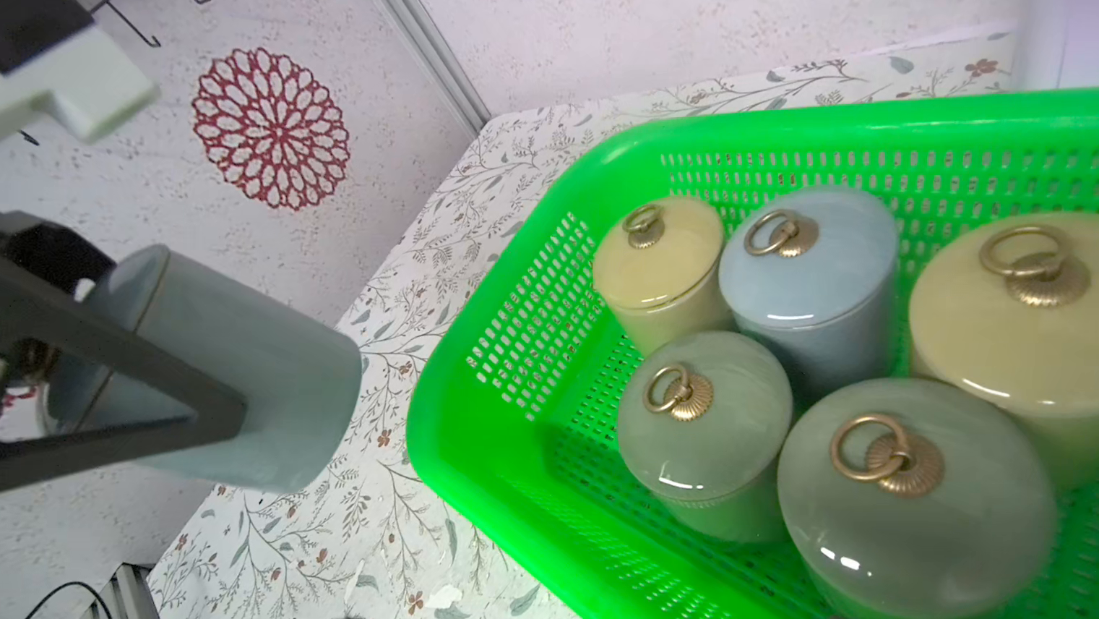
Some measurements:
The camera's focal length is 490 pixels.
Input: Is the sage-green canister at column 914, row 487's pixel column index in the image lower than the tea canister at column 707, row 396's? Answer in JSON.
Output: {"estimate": "no"}
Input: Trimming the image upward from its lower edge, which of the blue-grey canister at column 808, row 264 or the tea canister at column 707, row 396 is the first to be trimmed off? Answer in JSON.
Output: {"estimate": "the tea canister"}
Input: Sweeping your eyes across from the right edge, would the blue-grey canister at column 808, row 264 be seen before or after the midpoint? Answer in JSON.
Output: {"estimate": "before"}
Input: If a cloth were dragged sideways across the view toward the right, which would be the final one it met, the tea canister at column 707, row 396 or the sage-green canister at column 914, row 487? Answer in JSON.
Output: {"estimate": "the sage-green canister"}
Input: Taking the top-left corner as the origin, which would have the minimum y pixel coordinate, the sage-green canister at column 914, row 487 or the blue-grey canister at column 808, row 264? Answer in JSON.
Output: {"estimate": "the blue-grey canister"}
